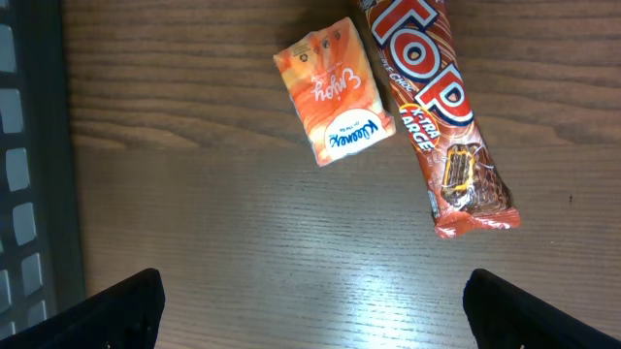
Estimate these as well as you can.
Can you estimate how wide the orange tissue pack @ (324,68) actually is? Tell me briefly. The orange tissue pack @ (324,68) measures 1.9 inches across.
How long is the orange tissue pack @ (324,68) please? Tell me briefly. Judging from the image, the orange tissue pack @ (324,68) is about 2.9 inches long.
